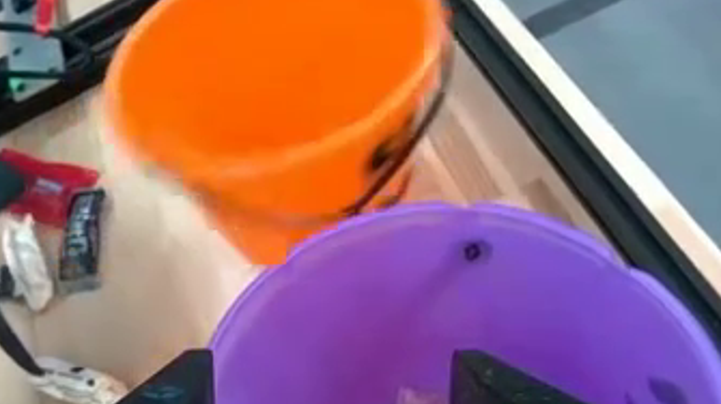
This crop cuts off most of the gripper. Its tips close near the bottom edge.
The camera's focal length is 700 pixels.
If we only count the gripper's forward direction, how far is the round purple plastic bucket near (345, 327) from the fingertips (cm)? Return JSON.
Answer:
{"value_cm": 18.8}
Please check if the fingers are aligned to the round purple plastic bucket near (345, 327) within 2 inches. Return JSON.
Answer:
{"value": false}
